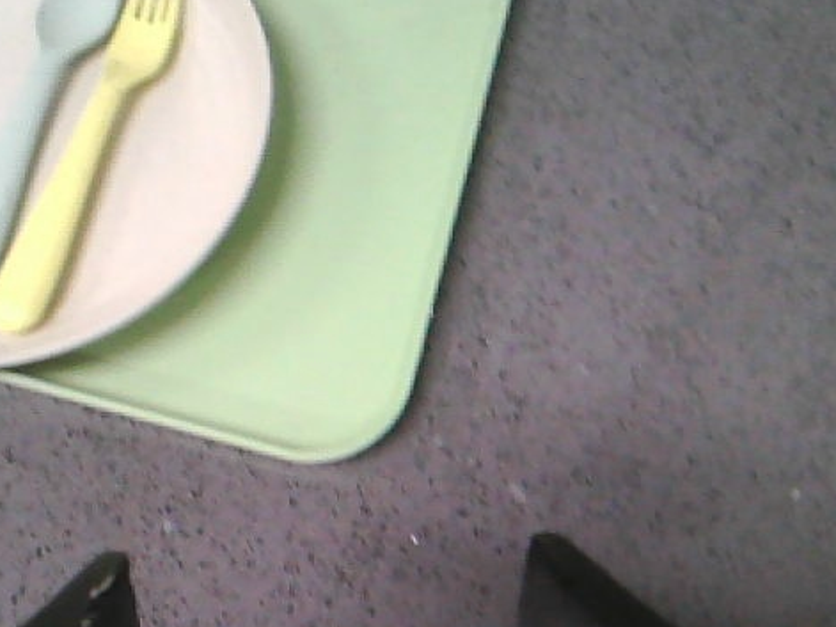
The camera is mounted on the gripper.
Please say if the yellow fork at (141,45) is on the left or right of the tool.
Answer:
That's left.
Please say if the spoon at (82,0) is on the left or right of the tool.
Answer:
That's left.
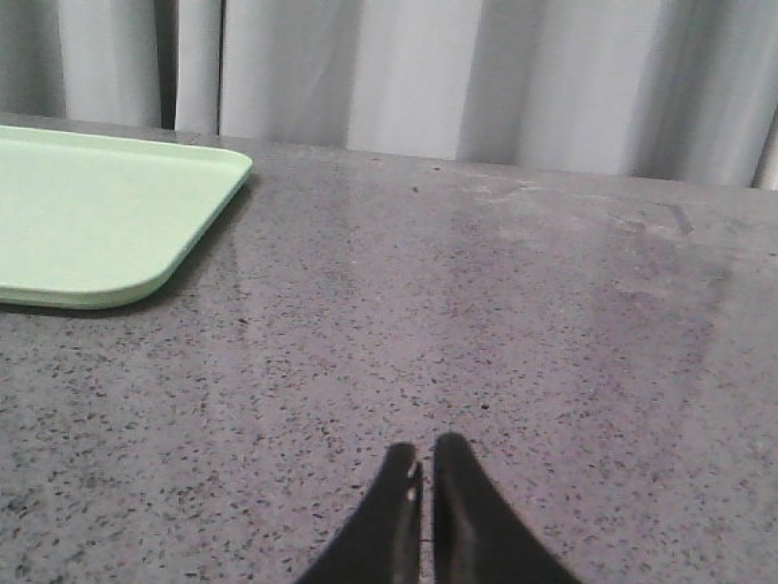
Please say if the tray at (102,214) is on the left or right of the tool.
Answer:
That's left.
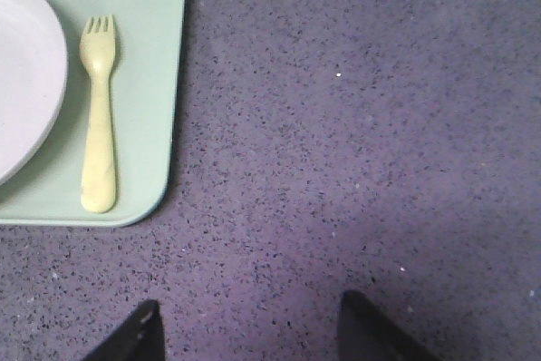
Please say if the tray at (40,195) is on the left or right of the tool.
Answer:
That's left.
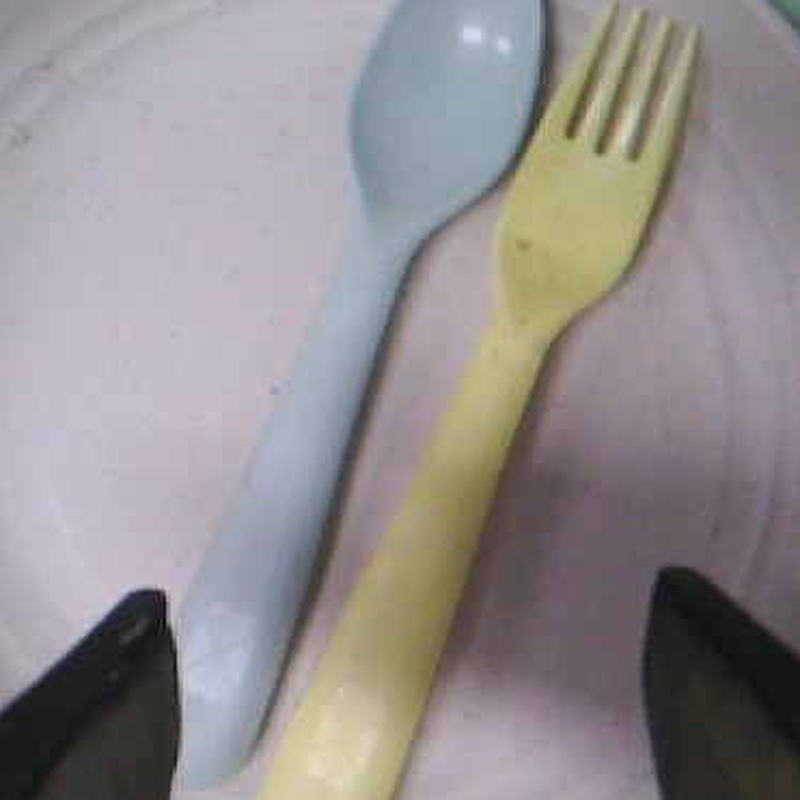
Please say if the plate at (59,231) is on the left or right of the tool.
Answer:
That's left.
